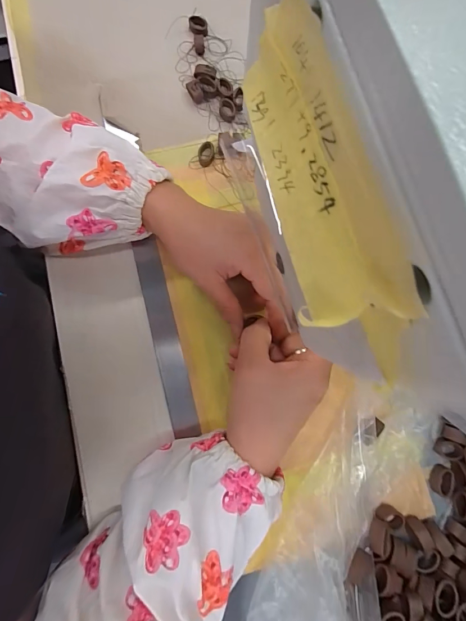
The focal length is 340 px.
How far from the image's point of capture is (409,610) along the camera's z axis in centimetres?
26.5

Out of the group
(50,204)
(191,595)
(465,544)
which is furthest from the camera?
(465,544)

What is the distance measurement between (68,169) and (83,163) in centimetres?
1.1

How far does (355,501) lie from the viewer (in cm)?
27.6

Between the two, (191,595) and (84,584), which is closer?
(191,595)

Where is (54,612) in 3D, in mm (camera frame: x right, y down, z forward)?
(-108, 177, 234)

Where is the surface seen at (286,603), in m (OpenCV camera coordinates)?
(0.038, 0.201, 0.274)

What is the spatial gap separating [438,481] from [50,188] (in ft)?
1.21

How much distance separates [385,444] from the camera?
28.2 cm

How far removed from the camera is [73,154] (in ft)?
0.76

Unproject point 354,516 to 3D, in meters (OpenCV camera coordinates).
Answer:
(0.089, 0.144, 0.273)

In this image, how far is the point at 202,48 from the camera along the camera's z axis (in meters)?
0.31

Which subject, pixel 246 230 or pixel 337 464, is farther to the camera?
pixel 337 464

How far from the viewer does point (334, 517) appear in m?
0.28

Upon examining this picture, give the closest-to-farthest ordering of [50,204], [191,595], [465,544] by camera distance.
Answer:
[191,595] < [50,204] < [465,544]

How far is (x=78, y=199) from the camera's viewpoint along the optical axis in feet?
0.77

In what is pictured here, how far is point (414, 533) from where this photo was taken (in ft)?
0.92

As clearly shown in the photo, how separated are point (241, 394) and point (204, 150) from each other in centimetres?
22.1

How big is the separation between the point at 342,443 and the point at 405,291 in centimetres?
25.5

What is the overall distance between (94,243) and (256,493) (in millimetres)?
212

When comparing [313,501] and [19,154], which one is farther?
[313,501]

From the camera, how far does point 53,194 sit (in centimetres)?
23.1

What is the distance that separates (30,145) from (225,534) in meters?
0.29
